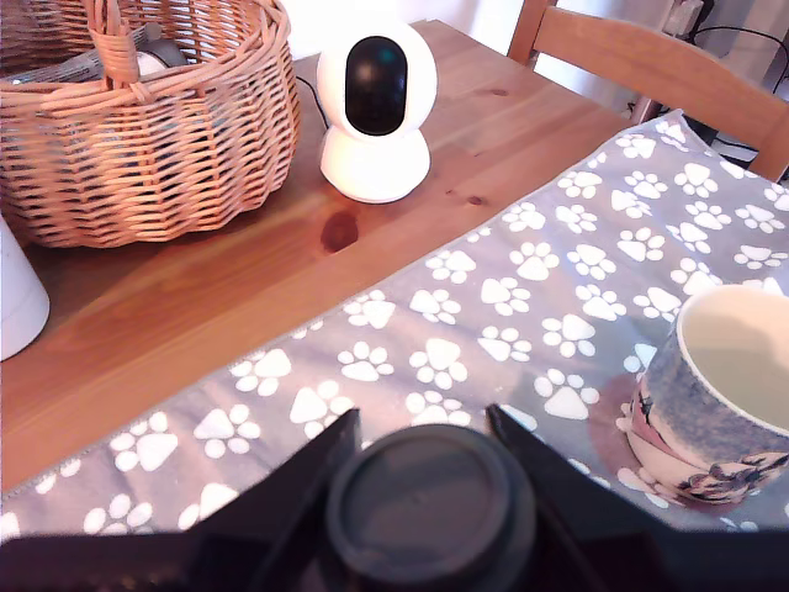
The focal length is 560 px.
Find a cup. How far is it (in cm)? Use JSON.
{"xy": [708, 432], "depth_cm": 24.3}
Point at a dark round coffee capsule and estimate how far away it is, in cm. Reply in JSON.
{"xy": [432, 511], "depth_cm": 8.3}
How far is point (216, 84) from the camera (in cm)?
30.7
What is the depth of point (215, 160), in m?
0.335
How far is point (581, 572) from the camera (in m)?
0.076
